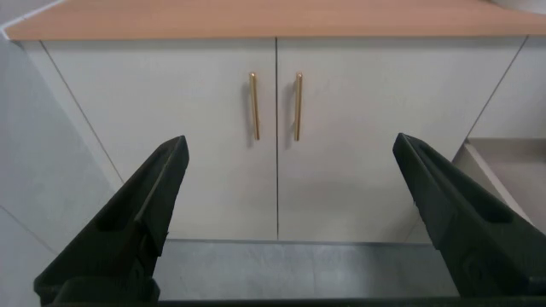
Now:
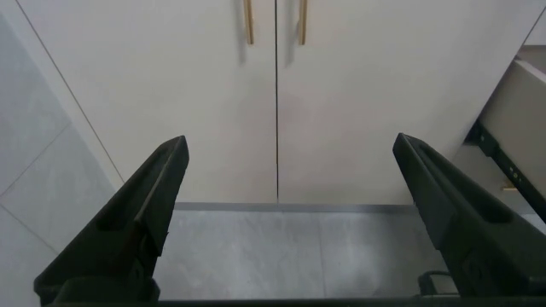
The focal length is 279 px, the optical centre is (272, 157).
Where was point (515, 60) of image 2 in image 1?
[465, 143]
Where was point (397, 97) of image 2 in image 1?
[373, 169]
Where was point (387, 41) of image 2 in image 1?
[363, 134]
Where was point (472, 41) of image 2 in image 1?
[429, 134]
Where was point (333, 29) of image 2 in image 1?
[321, 126]
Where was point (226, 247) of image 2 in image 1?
[233, 276]
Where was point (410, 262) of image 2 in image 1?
[390, 290]
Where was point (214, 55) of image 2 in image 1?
[228, 141]
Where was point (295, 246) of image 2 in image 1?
[292, 275]
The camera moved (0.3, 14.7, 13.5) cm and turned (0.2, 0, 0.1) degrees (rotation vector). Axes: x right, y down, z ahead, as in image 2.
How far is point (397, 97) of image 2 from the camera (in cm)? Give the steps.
Same point in image 1: (373, 169)
Lens distortion: small
With the camera's turn undone = (373, 169) rotated by (-0.2, 0, -0.1) degrees = (373, 170)
Shift in y = 170 − 97 = 73 px
Pixels from centre = 170 − 157 = 13 px
Depth = (focal length × move down − pixels from centre × move ahead) / shift = (279 × 14.7 − 13 × 13.5) / 73 = (4101.3 − 175.5) / 73 = 3925.8 / 73 = 53.8 cm
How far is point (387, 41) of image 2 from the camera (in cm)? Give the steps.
Same point in image 1: (363, 134)
Lens distortion: small
With the camera's turn undone = (363, 134) rotated by (-0.2, 0, -0.1) degrees = (363, 135)
Shift in y = 135 − 41 = 94 px
Pixels from centre = 135 − 157 = -22 px
Depth = (focal length × move down − pixels from centre × move ahead) / shift = (279 × 14.7 − (-22) × 13.5) / 94 = (4101.3 − (-297)) / 94 = 4398.3 / 94 = 46.8 cm
